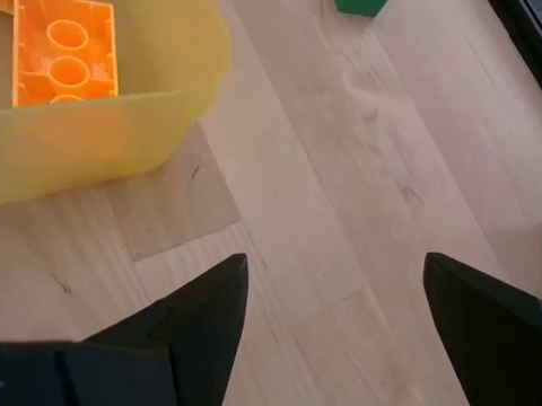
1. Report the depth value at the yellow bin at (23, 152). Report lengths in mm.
92
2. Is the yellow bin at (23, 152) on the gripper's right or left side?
left
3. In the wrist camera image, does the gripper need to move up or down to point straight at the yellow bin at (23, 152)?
up
